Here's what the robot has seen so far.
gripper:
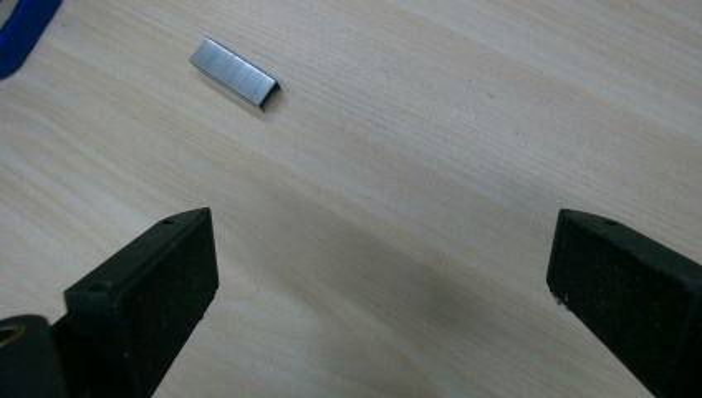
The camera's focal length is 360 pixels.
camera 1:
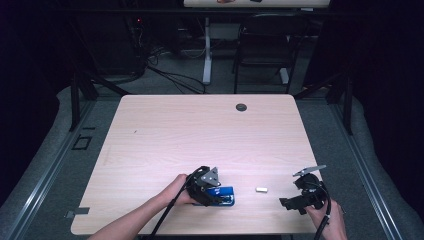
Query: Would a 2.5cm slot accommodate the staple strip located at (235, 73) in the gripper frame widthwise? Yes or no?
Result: yes
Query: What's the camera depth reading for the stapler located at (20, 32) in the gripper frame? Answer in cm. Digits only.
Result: 15.1
